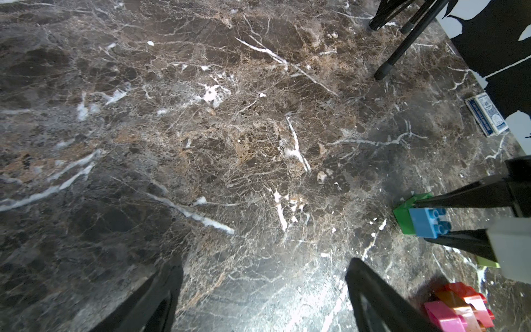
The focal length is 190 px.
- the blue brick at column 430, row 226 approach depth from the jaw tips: 94 mm
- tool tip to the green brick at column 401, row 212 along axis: 128 mm
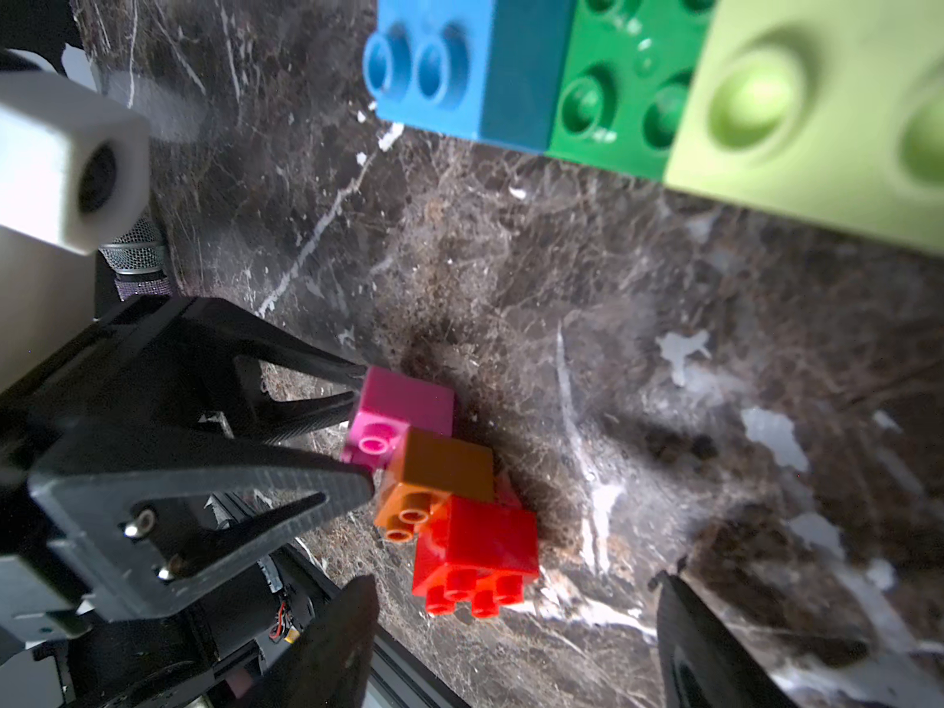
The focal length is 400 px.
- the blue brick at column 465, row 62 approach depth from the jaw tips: 13 mm
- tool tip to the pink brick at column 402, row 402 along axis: 53 mm
